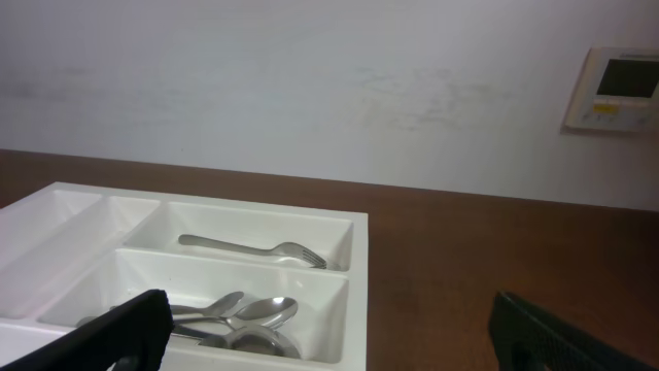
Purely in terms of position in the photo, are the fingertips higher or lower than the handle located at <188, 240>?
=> Lower.
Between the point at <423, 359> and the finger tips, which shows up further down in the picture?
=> The point at <423, 359>.
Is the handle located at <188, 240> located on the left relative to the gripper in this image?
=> Yes.
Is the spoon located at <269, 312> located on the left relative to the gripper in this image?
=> Yes.
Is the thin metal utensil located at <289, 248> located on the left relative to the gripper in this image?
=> Yes.
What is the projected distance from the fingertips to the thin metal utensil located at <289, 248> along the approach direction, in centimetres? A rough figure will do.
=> 27 centimetres.
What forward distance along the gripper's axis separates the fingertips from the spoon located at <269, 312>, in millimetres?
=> 161 millimetres.
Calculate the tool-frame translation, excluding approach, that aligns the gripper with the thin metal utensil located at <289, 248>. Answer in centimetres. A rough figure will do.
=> Left: 5 centimetres, down: 17 centimetres.
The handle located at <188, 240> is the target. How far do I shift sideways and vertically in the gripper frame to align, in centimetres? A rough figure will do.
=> Left: 18 centimetres, down: 17 centimetres.
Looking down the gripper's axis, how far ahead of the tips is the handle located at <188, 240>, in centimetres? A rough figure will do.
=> 28 centimetres.
